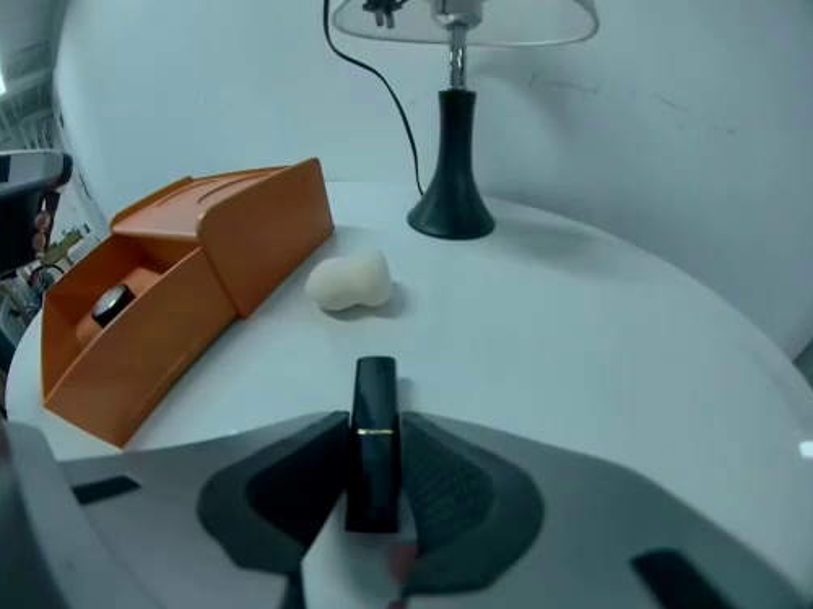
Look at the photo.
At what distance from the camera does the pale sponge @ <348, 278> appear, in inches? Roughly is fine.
Maybe 6 inches.
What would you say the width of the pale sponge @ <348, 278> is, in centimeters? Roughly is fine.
It measures about 3 centimeters.
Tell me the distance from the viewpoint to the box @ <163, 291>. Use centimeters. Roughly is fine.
About 11 centimeters.
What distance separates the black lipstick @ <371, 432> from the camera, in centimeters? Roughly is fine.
Close to 10 centimeters.
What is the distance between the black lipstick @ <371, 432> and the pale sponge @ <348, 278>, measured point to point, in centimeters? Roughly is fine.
Looks like 9 centimeters.
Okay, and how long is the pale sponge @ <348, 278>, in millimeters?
It comes to about 58 millimeters.
